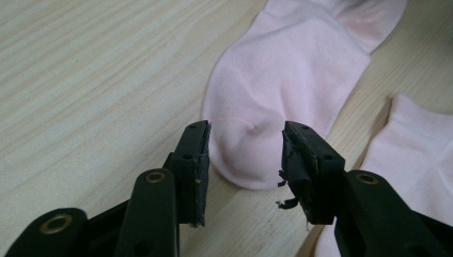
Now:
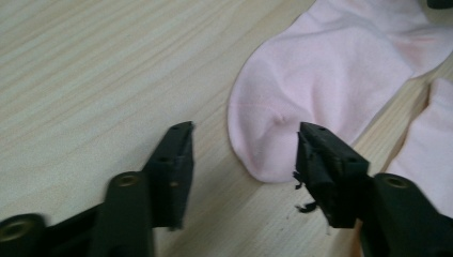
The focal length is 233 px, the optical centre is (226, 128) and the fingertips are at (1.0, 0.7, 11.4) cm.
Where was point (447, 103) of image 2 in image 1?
[405, 120]
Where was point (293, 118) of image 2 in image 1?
[264, 125]
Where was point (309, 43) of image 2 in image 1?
[270, 43]
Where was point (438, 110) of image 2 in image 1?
[397, 128]
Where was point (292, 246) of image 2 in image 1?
out of view
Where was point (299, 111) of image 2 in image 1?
[270, 116]
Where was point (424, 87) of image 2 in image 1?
[386, 102]
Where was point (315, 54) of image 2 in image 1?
[278, 53]
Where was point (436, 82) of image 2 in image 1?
[397, 98]
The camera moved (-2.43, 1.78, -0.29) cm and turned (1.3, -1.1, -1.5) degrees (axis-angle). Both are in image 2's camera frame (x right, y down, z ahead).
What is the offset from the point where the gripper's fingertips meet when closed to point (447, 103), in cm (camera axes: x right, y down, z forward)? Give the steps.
Match in image 1: (405, 120)
Lens distortion: small
Without the rotation = (405, 120) rotated by (-1.3, 1.1, 1.5) degrees = (412, 130)
Parallax in x = 412 - 447 = -35 px
Pixels from centre = 412 - 226 = 186 px
Depth = (focal length × move right - pixels from centre × move ahead) / parallax = (233 × (-2.43) - 186 × (-0.29)) / (-35) = (-566.19 - (-53.94)) / (-35) = -512.25 / (-35) = 14.6 cm
Right of the camera ≈ 14.0 cm
Down from the camera ≈ -1.6 cm
From the fingertips = (right, down, depth) - fingertips = (14.0, -1.6, 14.6) - (1.0, 0.7, 11.4) = (13.0, -2.3, 3.2) cm
Between the fingers? no
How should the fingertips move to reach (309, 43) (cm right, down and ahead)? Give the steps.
Match in image 1: (270, 43)
Lens distortion: small
Without the rotation = (270, 43) rotated by (-1.3, 1.1, 1.5) degrees = (276, 50)
Parallax in x = 276 - 309 = -33 px
Pixels from centre = 276 - 226 = 50 px
Depth = (focal length × move right - pixels from centre × move ahead) / parallax = (233 × (-2.43) - 50 × (-0.29)) / (-33) = (-566.19 - (-14.5)) / (-33) = -551.69 / (-33) = 16.7 cm
Right of the camera = (x - centre x) × depth / focal length = (309 - 226) × 16.7 / 233 = 5.9 cm
Down from the camera = (y - centre y) × depth / focal length = (43 - 128) × 16.7 / 233 = -6.1 cm
From the fingertips = (right, down, depth) - fingertips = (5.9, -6.1, 16.7) - (1.0, 0.7, 11.4) = (4.9, -6.8, 5.3) cm
Between the fingers? no
